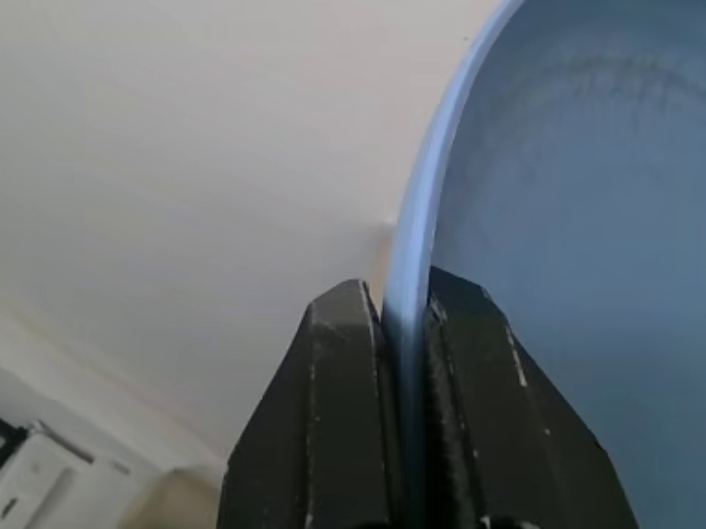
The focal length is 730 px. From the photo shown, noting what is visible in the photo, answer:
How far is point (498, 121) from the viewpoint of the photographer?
4.99 inches

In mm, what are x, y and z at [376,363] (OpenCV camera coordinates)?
(2, 10, 72)

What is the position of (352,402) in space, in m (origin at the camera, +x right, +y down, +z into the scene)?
(0.000, 0.013, 0.068)

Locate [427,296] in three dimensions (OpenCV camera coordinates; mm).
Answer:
(8, 3, 80)

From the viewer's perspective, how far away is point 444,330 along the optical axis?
76 millimetres

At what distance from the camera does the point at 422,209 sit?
8.5cm

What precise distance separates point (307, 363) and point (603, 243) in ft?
0.301

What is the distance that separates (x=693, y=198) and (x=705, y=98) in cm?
2.3

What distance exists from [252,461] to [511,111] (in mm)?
87

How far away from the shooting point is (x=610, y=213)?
0.149 meters

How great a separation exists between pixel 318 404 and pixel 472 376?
0.015m

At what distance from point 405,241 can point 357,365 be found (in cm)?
1.9

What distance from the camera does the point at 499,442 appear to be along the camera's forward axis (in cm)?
6.5

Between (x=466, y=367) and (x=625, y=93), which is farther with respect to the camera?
(x=625, y=93)

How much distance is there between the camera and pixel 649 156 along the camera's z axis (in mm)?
159

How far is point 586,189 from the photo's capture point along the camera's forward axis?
14.5cm

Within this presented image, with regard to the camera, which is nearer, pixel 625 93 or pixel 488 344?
pixel 488 344

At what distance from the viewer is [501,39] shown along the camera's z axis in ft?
0.397

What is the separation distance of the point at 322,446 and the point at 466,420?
1.3 cm

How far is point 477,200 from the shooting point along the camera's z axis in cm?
12.2
